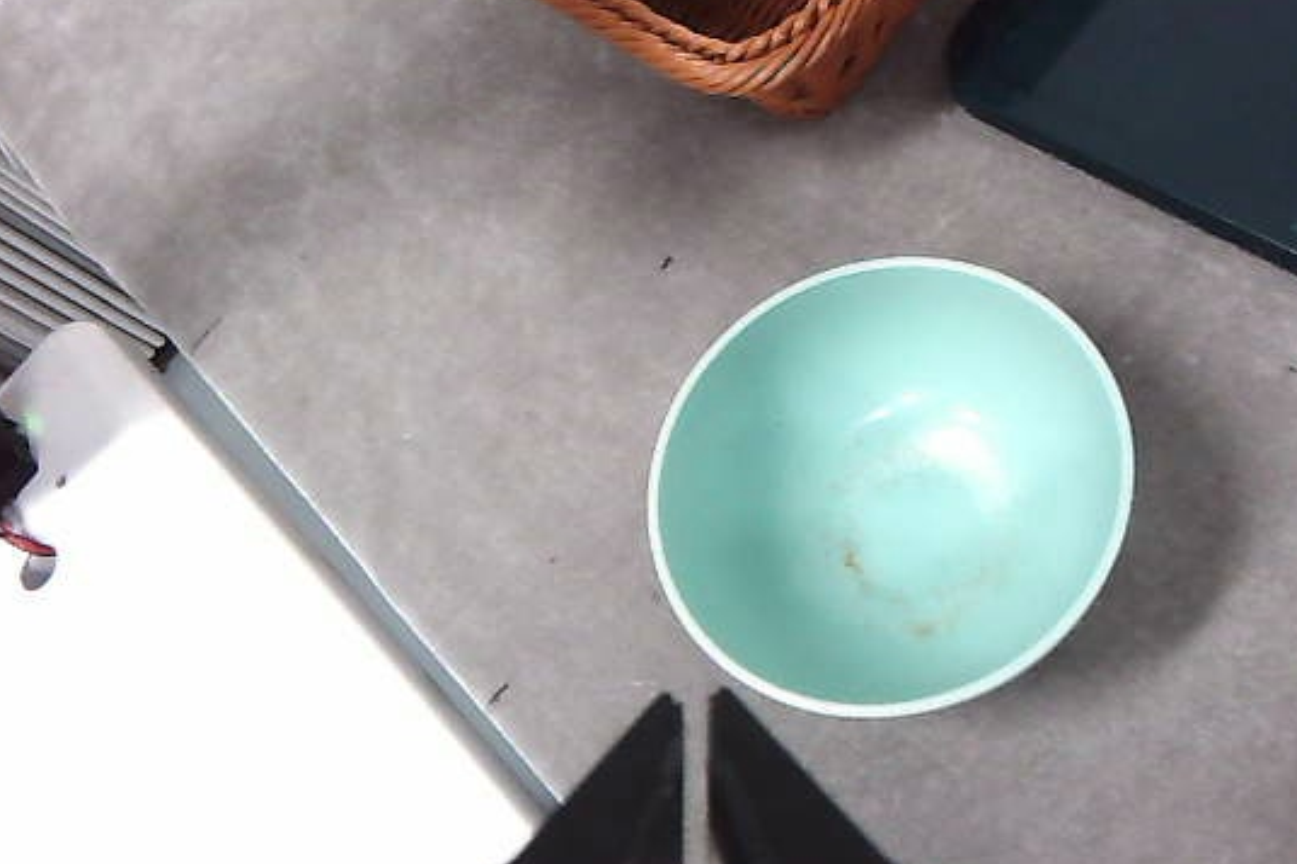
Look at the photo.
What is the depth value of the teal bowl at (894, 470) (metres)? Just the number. 0.324
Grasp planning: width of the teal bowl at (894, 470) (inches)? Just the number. 4.7
